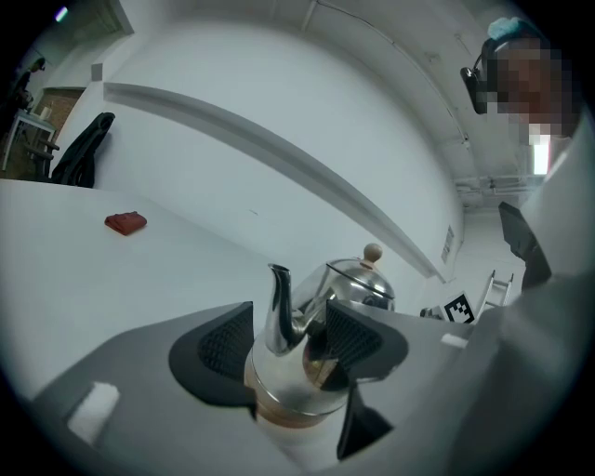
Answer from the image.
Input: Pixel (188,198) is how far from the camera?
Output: 762 millimeters.
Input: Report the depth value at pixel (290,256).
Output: 1021 millimeters.
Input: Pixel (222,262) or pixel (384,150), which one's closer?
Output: Pixel (222,262).
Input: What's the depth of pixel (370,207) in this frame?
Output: 1075 millimeters.
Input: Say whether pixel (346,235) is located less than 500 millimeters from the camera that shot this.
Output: No.
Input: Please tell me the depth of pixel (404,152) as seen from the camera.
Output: 1057 millimeters.
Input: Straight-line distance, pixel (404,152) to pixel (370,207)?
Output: 753 millimeters.
